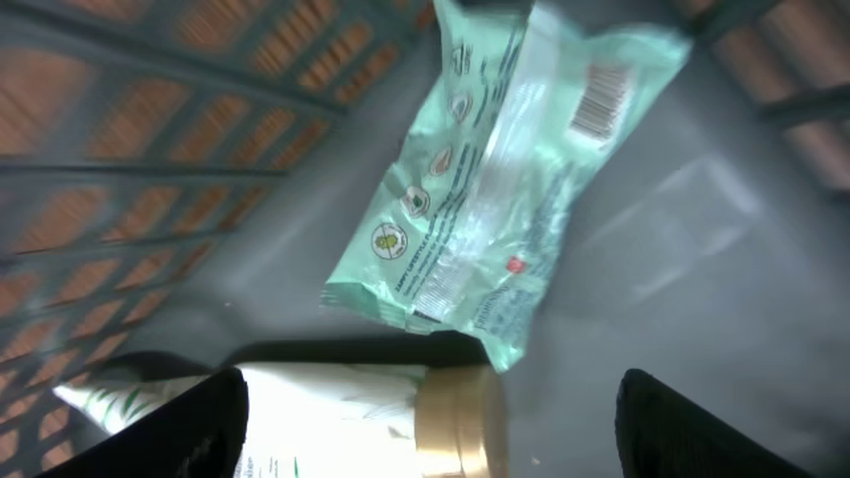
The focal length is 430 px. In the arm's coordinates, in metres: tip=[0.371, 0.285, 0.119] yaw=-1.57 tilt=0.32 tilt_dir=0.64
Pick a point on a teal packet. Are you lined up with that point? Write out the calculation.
Teal packet: at (488, 233)
Where the gripper would land: (458, 301)
Gap right in the image ≈ 0.009 m
Gap up in the image ≈ 0.026 m
Image right, in the arm's axes = (cos(yaw), sin(yaw)) = (cos(-1.57), sin(-1.57)) = (0.001, -1.000)
Image up, in the arm's axes = (-sin(yaw), cos(yaw)) = (1.000, 0.001)
Move = gap right × image right + gap up × image up = 0.009 × (0.001, -1.000) + 0.026 × (1.000, 0.001) = (0.026, -0.009) m
New position = tip + move = (0.371, 0.285) + (0.026, -0.009) = (0.397, 0.276) m
Length of the move = √(0.026² + (-0.009)²) = 0.028 m
Lined up (within 0.02 m)? 0.028 ≥ 0.02, so no
